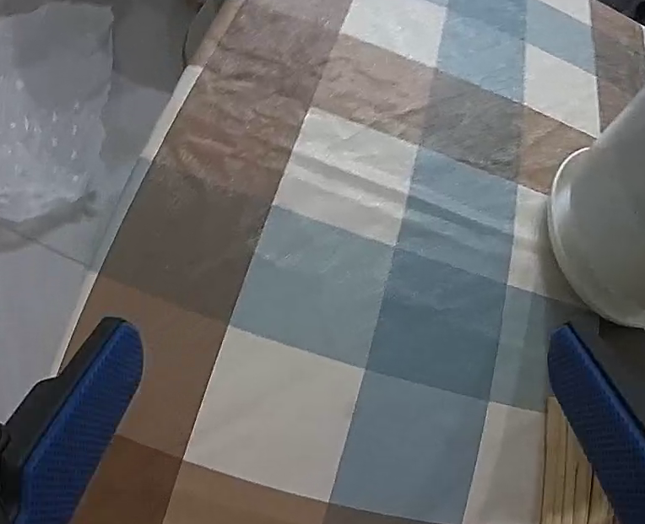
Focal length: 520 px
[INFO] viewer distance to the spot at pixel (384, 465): 21.9 centimetres.
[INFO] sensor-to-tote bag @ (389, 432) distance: No tote bag in view.
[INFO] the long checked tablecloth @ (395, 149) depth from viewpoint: 27.4 centimetres.
